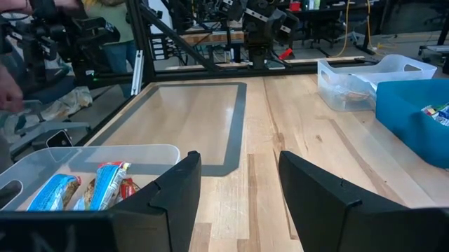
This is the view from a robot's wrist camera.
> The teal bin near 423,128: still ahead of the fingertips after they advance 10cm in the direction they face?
yes
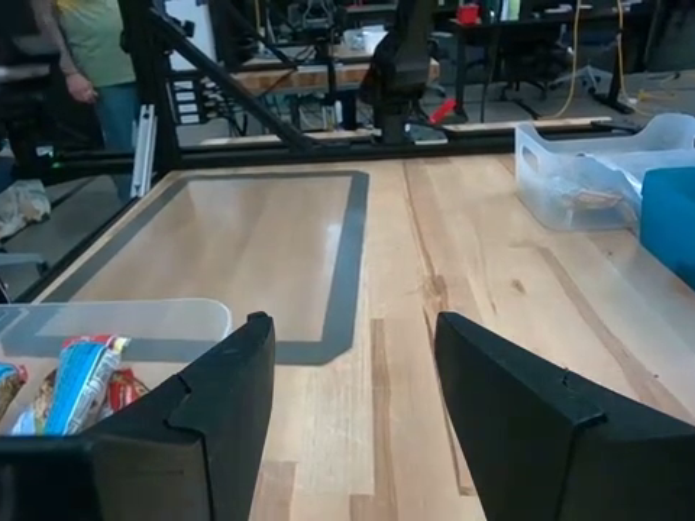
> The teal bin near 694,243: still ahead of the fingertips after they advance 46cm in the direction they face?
no
